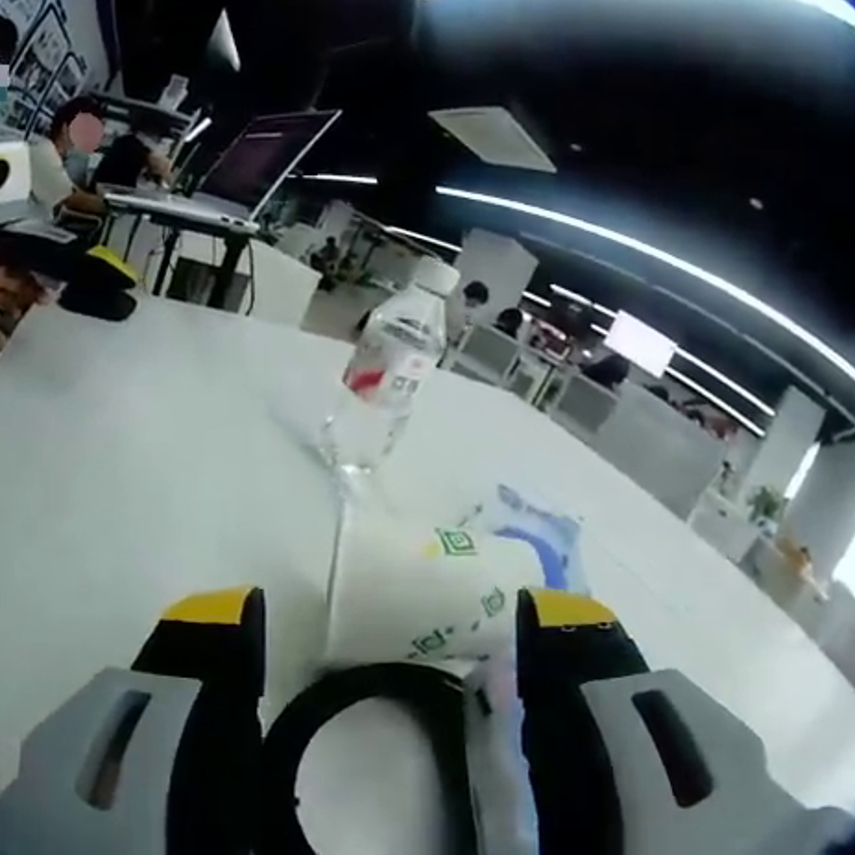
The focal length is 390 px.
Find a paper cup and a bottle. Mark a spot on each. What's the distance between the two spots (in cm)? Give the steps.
Paper cup: at (418, 591), depth ≈ 13.3 cm
Bottle: at (403, 342), depth ≈ 27.0 cm
Difference in the image plane ≈ 11.7 cm
Depth difference = 27.0 - 13.3 = 13.7 cm
Straight-line distance = sqrt(difference in the image plane^2 + depth difference^2) = sqrt(11.7^2 + 13.7^2) = 18.0 cm
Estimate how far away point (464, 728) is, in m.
0.12
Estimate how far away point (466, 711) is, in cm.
12.7
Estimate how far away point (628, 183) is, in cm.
263.6
